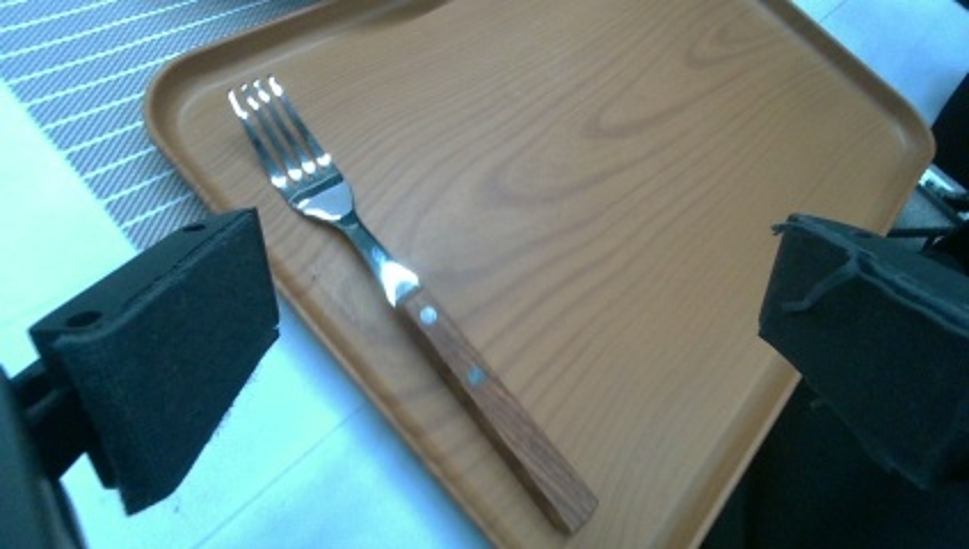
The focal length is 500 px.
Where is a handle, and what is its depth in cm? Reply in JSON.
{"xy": [563, 497], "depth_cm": 17.5}
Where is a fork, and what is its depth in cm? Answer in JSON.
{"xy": [305, 174], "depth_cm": 19.6}
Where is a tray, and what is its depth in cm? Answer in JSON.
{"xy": [579, 142], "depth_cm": 24.6}
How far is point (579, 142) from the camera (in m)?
0.246
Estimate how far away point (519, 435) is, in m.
0.180
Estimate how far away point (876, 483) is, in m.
0.213
